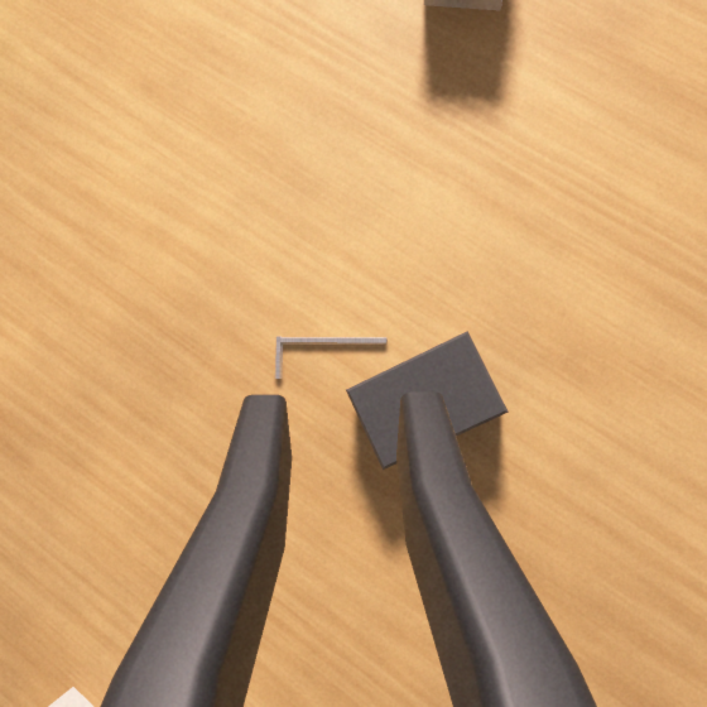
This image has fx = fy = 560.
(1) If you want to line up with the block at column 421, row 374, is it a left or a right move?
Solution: Right
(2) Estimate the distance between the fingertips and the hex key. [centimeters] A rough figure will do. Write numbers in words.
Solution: Twelve centimetres
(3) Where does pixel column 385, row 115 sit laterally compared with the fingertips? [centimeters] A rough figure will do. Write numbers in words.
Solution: Right by two centimetres
